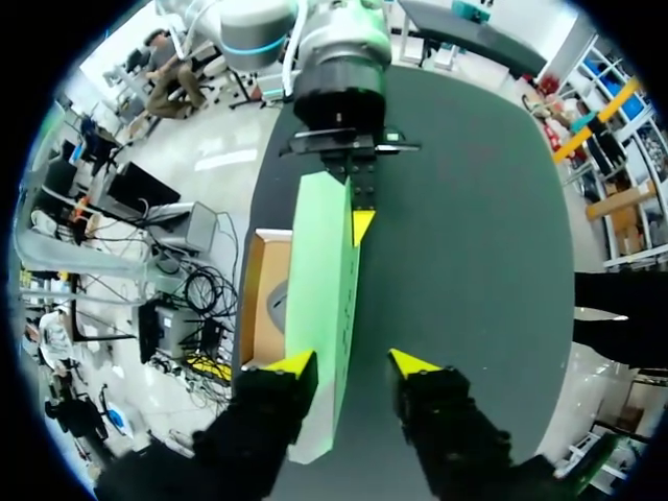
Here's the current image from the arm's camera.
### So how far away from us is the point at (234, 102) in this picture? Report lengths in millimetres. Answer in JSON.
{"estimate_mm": 1361}

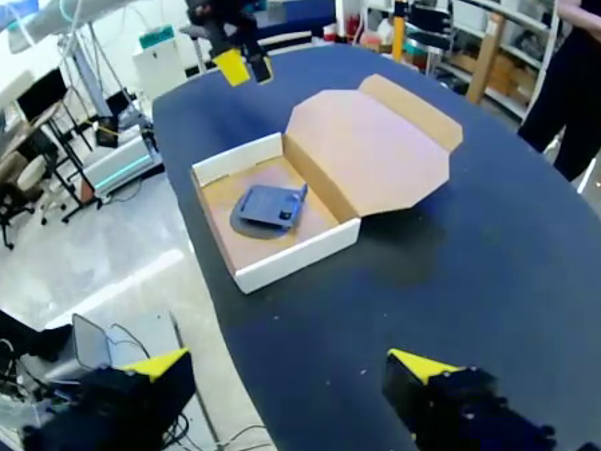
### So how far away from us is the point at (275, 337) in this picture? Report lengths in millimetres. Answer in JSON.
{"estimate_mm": 263}

